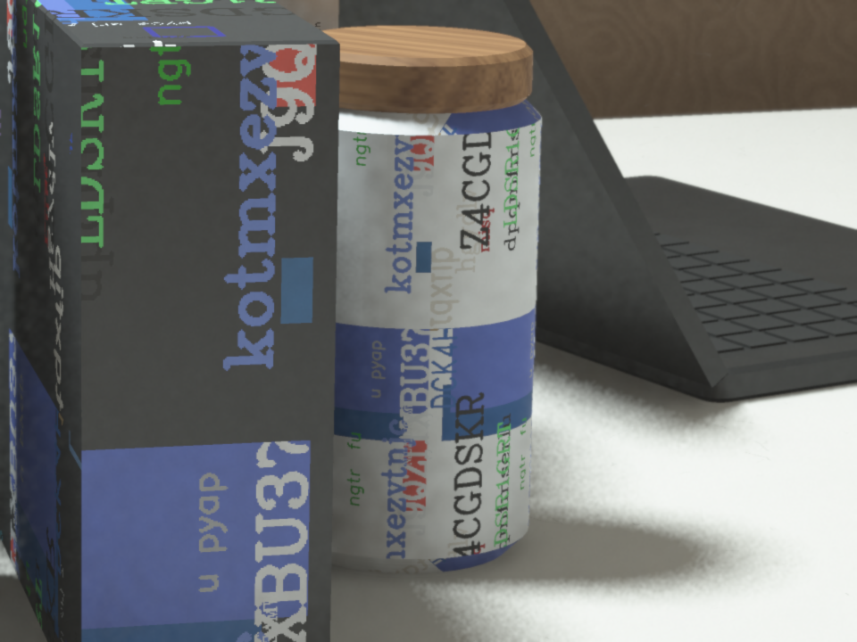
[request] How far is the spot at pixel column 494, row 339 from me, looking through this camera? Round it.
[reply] 89cm
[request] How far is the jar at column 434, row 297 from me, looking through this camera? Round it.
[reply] 88cm
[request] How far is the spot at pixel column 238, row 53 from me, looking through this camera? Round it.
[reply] 76cm
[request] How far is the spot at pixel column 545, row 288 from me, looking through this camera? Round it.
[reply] 114cm
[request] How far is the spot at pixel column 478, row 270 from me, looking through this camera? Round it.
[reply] 88cm
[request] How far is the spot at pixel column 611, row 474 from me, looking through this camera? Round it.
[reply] 101cm
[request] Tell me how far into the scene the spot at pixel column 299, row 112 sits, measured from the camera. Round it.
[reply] 76cm
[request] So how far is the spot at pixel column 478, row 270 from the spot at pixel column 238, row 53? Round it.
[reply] 15cm
